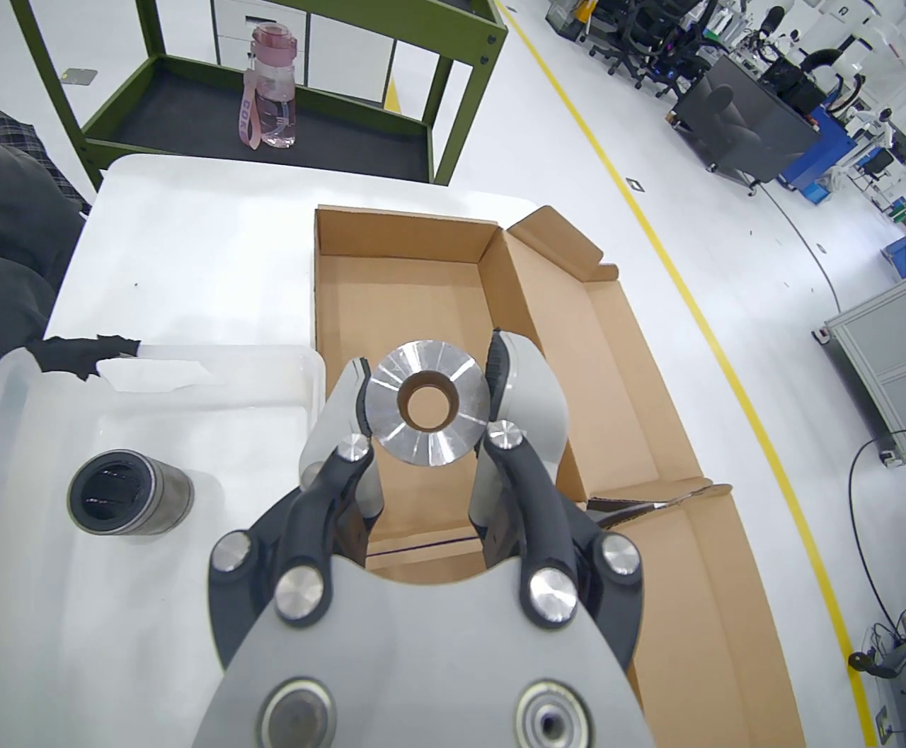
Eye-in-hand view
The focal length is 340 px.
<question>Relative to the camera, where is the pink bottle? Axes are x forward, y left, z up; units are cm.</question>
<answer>(56.5, 30.1, 57.5)</answer>
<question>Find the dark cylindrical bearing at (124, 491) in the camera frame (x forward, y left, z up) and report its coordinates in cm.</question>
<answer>(22.5, 22.2, -9.2)</answer>
